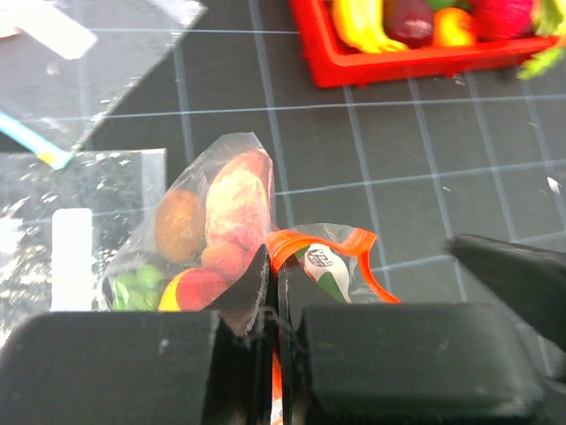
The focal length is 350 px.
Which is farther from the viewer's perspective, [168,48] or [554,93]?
[554,93]

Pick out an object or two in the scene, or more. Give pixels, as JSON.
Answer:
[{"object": "red-orange zipper", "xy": [330, 245]}, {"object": "filled bag", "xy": [221, 203]}]

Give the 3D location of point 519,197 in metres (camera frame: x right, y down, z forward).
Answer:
(0.342, -0.024, 0.499)

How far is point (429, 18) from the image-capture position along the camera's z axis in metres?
0.420

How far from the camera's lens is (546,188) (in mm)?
516

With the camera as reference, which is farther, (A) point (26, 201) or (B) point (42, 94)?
(B) point (42, 94)

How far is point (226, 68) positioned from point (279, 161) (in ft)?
0.433

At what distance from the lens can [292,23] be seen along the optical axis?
1.510 ft

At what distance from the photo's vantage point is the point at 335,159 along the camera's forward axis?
43.7 centimetres

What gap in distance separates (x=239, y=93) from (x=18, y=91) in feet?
0.763

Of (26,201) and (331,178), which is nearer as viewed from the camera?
(26,201)

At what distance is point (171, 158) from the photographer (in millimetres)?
386

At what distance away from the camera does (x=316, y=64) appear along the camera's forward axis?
0.425 m

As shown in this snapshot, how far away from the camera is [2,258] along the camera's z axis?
0.324m

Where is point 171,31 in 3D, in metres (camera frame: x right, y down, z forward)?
(-0.136, -0.220, 0.414)

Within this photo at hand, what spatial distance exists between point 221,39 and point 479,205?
409 millimetres

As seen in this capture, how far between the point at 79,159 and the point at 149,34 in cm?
17.1

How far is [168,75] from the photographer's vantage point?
404mm
